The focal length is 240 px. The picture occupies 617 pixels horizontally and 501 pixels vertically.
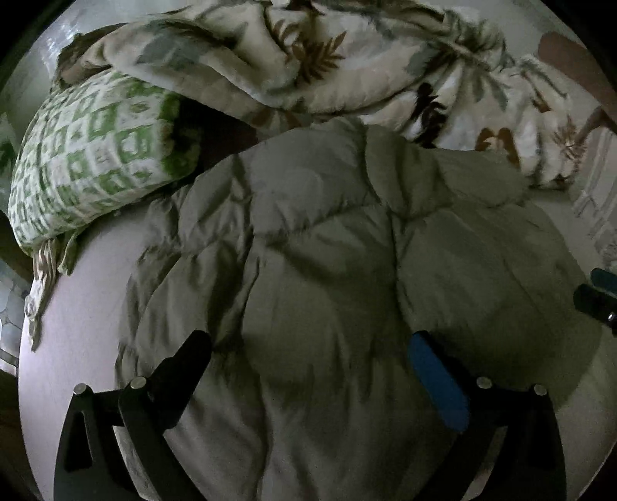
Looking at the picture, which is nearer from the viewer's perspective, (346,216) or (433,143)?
(346,216)

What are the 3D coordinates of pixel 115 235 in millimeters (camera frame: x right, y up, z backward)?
(-329, 50, -306)

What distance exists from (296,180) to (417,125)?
22.5 cm

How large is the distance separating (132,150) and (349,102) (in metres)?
0.258

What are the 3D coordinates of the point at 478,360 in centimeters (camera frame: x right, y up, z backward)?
(9.9, -5.6, -10.3)

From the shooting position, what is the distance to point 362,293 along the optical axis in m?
0.133

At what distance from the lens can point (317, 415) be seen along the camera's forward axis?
0.321 ft

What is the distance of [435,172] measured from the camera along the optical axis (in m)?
0.185

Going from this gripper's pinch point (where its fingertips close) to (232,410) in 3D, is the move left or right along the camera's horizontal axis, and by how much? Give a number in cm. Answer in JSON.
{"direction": "left", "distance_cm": 3.8}

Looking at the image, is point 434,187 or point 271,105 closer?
point 434,187

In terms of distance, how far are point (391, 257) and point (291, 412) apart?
11.2 cm

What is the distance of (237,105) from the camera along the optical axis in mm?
209

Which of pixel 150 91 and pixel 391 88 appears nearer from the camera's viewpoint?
pixel 150 91

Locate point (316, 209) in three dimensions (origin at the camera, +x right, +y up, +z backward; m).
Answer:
(0.007, 0.039, -0.162)

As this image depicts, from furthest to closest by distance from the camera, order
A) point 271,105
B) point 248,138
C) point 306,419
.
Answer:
point 248,138 → point 271,105 → point 306,419

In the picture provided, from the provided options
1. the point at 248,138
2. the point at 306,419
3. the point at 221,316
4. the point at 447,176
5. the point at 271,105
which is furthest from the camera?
the point at 248,138

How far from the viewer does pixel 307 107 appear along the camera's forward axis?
0.233m

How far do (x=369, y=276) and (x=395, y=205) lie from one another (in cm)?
6.2

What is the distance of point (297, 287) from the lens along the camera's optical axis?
5.32 inches

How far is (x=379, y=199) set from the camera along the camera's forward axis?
0.165 m

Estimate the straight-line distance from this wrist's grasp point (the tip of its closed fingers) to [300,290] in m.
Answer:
0.021

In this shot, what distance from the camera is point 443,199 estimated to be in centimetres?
17.3

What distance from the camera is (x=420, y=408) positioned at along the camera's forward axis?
9.3cm

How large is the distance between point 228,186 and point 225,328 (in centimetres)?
11.7

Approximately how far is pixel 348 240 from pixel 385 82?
250 millimetres

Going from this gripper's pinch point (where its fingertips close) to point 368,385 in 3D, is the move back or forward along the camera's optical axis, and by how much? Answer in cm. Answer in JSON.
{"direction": "back", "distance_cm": 2.6}

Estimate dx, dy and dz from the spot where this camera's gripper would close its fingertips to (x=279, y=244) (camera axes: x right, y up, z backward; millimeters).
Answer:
(-19, 49, -31)
